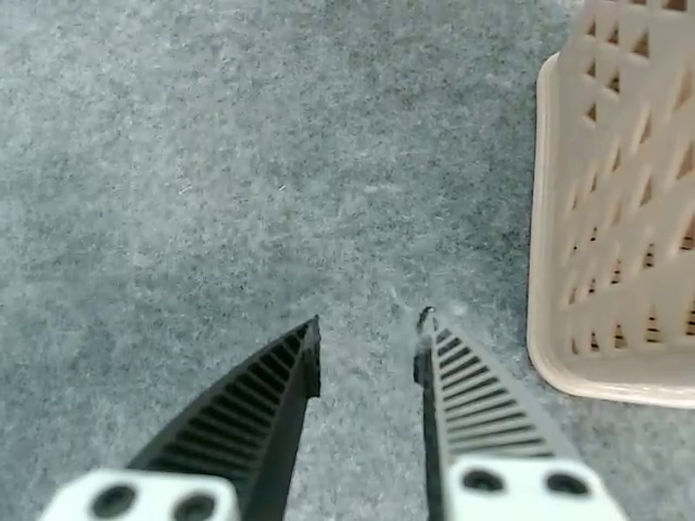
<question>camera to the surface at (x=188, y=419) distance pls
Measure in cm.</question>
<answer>9.3</answer>
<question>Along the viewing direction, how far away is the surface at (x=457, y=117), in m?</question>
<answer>0.210</answer>
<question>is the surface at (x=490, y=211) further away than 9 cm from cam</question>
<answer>Yes</answer>
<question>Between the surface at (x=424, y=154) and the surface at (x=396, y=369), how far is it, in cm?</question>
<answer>9.0</answer>
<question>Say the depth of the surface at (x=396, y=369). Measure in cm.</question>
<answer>18.6</answer>
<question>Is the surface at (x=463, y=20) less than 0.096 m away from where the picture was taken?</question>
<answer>No</answer>
